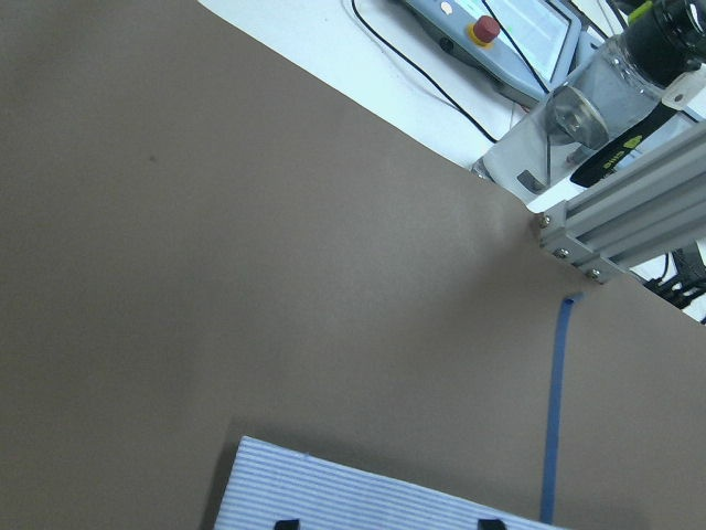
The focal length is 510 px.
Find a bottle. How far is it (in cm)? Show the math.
Pixel: (611, 93)
Opposite edges: (575, 71), (628, 128)
Size in pixels = √((628 - 575)² + (128 - 71)²) = 78 px
Real size ≈ 6.6 cm
Distance = focal length × real size / size in pixels = 510 × 6.6 / 78 = 43.2 cm
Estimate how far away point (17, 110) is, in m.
0.236
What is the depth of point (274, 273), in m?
0.266
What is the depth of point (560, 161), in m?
0.459
